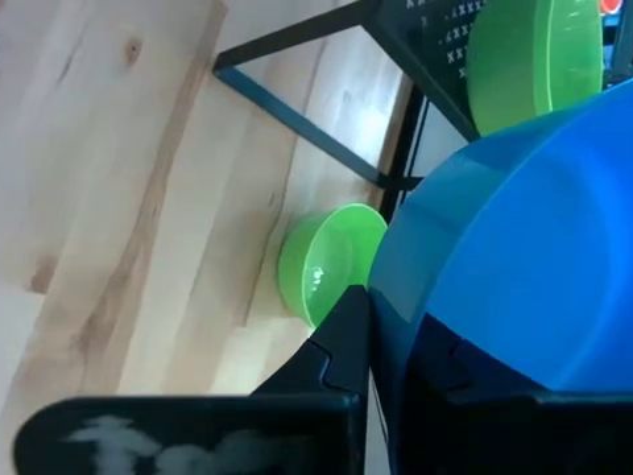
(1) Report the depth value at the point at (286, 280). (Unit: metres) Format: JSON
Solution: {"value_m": 0.351}
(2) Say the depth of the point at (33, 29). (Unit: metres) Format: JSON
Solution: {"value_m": 0.233}
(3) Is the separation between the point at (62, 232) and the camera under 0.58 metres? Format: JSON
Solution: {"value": true}
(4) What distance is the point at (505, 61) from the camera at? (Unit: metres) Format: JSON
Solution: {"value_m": 0.229}
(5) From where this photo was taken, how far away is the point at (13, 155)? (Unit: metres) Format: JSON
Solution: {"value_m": 0.233}
